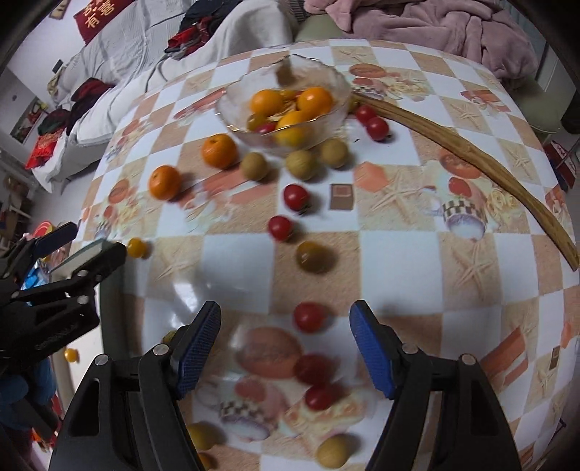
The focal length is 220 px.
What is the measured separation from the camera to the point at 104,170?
295mm

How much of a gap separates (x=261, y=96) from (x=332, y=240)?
0.163m

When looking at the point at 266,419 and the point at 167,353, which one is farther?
the point at 266,419

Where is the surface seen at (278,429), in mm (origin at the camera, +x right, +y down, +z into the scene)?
(-5, 142, 131)

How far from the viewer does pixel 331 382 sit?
136mm

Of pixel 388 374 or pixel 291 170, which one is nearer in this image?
pixel 388 374

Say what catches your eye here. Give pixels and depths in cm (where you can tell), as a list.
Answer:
- red cherry tomato (310,317): 13.7 cm
- long wooden stick (471,155)

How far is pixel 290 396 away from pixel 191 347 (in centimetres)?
10.4

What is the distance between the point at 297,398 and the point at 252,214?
0.154 m

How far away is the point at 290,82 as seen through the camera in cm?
21.6

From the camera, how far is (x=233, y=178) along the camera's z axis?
0.207 meters

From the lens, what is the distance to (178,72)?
0.583 m

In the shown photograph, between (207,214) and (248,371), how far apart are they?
143mm

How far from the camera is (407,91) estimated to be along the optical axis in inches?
7.72

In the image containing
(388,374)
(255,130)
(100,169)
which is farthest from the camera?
(100,169)

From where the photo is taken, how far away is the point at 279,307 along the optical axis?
0.529ft

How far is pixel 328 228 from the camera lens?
171mm

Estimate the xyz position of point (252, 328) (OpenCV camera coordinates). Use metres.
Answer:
(-0.024, 0.062, 0.161)
